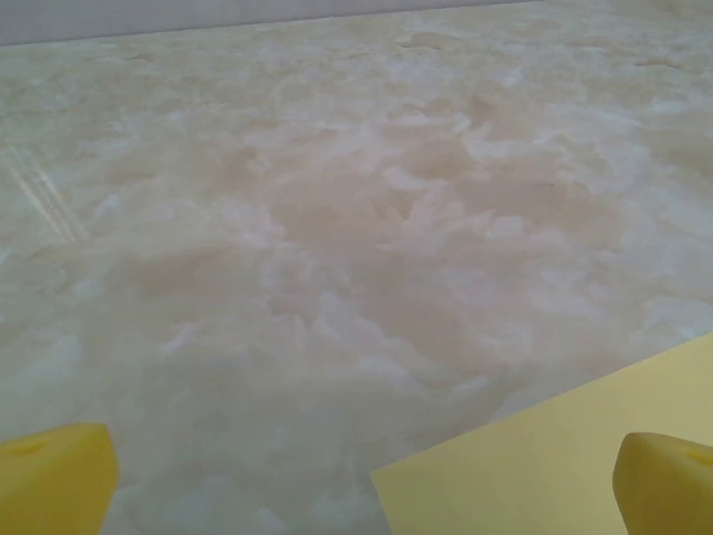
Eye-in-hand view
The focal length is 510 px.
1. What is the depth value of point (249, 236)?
24.4 cm
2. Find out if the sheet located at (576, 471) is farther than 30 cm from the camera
no
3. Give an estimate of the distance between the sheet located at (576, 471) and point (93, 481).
14.0 cm
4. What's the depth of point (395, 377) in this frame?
18.8 cm
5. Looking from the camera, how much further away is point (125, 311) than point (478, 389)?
3.6 cm
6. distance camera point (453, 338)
19.8 cm
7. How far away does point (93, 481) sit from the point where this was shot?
8.8 cm
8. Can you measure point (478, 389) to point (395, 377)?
3.1 cm
